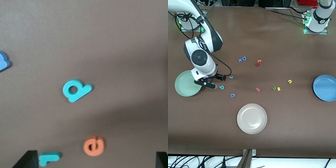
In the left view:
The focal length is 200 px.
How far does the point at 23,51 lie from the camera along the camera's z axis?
249 millimetres

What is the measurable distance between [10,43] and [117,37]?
12.6 cm

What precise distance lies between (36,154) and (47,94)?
0.110 metres

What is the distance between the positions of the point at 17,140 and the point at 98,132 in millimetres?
105

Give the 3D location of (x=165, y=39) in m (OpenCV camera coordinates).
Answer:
(0.098, -0.054, 0.233)

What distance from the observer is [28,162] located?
0.138m

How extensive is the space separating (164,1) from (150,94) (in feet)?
0.373

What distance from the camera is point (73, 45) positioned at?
0.799 ft

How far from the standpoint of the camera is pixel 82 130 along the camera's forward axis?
10.44 inches

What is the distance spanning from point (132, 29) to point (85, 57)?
0.066 meters

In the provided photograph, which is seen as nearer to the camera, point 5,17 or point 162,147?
point 5,17

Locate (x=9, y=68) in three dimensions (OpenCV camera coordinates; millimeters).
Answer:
(-88, -19, 255)

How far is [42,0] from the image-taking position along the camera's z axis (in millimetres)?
236

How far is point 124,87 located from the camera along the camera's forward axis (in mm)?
249

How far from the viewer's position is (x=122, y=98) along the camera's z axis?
25.3 centimetres

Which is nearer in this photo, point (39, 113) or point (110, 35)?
point (110, 35)

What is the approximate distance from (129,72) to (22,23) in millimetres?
139

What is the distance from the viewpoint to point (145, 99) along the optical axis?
251 mm

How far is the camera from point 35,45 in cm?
24.7

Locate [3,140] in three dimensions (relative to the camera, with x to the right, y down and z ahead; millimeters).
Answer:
(-102, 73, 275)
